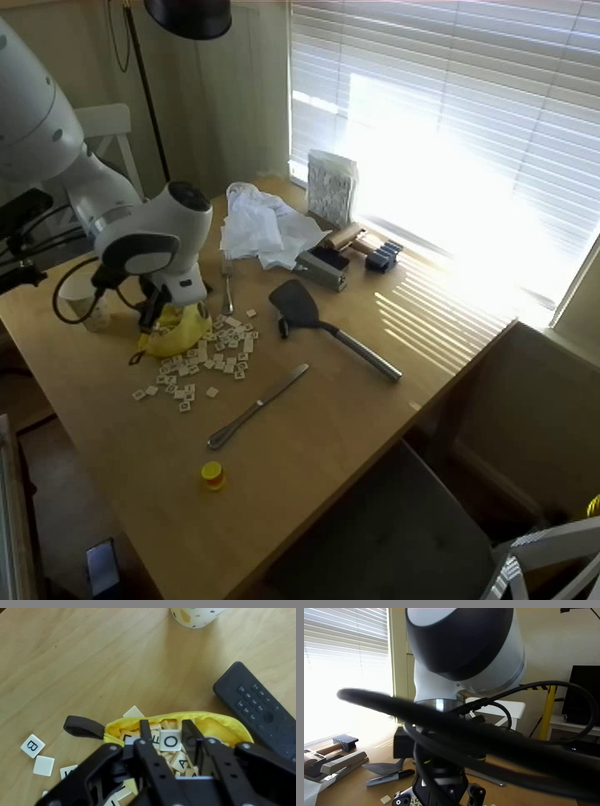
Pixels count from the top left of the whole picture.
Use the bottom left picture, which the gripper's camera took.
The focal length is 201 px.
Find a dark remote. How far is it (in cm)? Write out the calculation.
Location: (258, 710)
Edge pixels: (251, 731), (280, 704)
Span in pixels = √((280 - 251)² + (731 - 704)²) = 40 px
Physical span ≈ 4.5 cm
Distance from the camera = focal length · physical span / span in pixels = 201 · 4.5 / 40 = 22.6 cm
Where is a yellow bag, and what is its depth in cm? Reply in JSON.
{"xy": [224, 723], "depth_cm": 20.9}
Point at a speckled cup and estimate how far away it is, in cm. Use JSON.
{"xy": [196, 616], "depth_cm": 21.0}
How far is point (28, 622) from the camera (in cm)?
23.1
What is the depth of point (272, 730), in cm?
21.5
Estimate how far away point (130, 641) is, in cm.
23.7
